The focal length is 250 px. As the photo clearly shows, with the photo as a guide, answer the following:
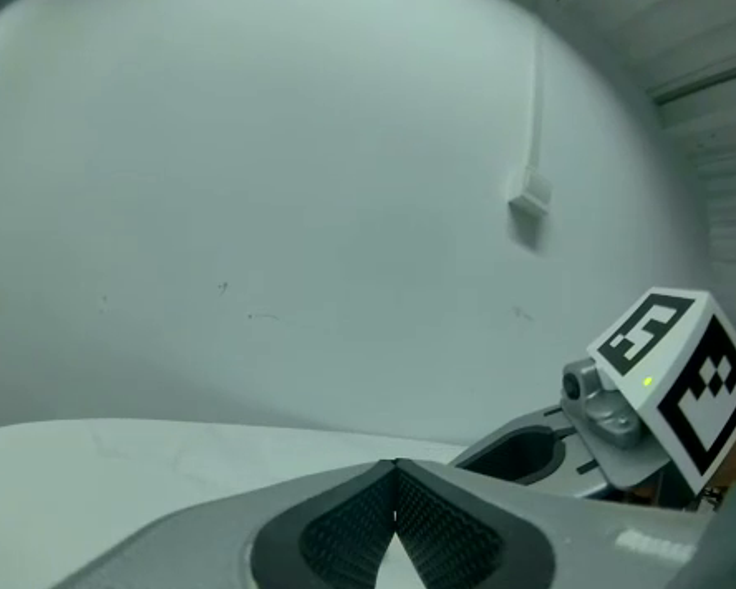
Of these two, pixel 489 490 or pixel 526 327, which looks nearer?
pixel 489 490

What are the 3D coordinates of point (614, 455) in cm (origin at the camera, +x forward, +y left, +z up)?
(6.6, -11.2, -6.9)

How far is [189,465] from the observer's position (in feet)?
0.791

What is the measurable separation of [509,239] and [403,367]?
0.352m

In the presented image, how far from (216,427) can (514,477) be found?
0.420m

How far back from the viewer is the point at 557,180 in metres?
0.520

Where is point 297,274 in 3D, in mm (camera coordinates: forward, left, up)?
(419, 117, 34)

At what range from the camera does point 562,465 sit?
8.3 centimetres

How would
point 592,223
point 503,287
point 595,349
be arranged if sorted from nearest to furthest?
1. point 595,349
2. point 503,287
3. point 592,223

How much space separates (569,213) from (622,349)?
2.063ft

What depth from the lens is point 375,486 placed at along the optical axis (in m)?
0.078

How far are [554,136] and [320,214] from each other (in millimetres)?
647

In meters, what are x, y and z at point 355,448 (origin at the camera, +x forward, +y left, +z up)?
(0.375, 0.027, -0.260)

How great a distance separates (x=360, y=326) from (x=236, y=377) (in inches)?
9.20

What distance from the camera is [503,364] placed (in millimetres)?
480

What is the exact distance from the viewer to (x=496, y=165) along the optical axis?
0.487 m

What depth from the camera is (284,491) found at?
0.066 meters

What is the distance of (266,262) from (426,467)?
1.305 ft

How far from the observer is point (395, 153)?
451mm

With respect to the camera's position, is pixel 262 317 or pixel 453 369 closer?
pixel 262 317

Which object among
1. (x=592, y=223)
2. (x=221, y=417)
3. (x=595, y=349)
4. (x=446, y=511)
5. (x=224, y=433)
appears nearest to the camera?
(x=446, y=511)

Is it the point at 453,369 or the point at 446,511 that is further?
the point at 453,369

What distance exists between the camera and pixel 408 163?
454mm
